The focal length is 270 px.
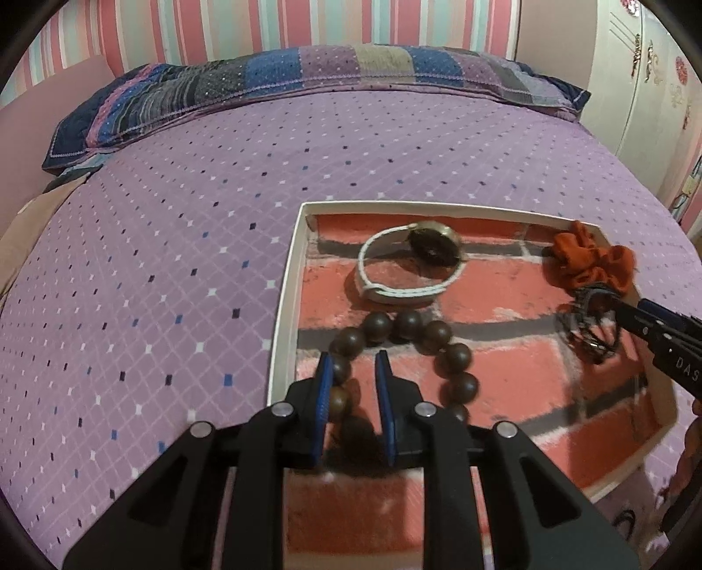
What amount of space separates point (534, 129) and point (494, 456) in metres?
0.79

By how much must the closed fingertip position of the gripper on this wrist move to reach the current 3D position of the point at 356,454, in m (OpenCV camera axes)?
(0.003, 0.059, 0.000)

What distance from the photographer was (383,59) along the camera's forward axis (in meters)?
0.58

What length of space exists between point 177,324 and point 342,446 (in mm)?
157

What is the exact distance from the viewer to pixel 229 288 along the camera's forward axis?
0.20 m

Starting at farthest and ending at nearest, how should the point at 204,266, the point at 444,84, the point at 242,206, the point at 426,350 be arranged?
the point at 444,84 > the point at 242,206 > the point at 204,266 > the point at 426,350

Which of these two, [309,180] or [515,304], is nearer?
[515,304]

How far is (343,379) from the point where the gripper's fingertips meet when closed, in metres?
0.02

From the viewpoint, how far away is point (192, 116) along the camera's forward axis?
1.886 ft

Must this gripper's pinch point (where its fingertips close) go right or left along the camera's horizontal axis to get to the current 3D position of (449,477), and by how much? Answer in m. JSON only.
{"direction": "right", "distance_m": 0.022}

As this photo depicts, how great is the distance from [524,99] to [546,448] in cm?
108.1

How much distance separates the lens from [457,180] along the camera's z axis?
0.968 feet

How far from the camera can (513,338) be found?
0.17m

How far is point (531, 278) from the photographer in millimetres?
206

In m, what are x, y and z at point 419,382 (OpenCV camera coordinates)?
(0.042, 0.058, 0.157)

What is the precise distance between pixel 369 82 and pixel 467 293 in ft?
2.35

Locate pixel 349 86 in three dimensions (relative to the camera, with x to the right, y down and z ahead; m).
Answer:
(-0.004, -0.563, 0.604)

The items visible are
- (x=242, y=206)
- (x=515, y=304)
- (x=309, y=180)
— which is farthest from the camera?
(x=309, y=180)

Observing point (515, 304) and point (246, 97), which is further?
point (246, 97)

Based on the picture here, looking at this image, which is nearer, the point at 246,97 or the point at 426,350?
the point at 426,350

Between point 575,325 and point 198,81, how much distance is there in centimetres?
102.6

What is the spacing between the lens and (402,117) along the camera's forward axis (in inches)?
18.15

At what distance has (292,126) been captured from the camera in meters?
0.43

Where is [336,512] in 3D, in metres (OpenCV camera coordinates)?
(-0.008, 0.123, 0.110)

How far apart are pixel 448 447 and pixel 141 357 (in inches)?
8.83

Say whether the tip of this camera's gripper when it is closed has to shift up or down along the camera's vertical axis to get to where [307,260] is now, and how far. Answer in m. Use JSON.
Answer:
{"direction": "up", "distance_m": 0.057}

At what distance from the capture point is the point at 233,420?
143mm
